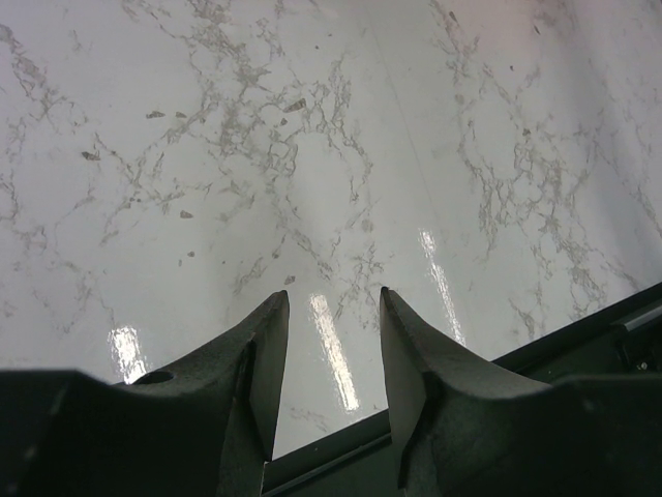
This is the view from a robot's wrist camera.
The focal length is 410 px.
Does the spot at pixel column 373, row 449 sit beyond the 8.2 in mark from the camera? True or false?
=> True
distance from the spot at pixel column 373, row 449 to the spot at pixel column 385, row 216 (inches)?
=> 8.5 in
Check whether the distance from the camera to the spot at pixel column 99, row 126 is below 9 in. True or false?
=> False
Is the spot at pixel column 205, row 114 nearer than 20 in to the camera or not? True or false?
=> True
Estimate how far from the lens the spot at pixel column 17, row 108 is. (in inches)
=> 12.3 in
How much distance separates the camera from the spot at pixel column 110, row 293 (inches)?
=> 12.4 in
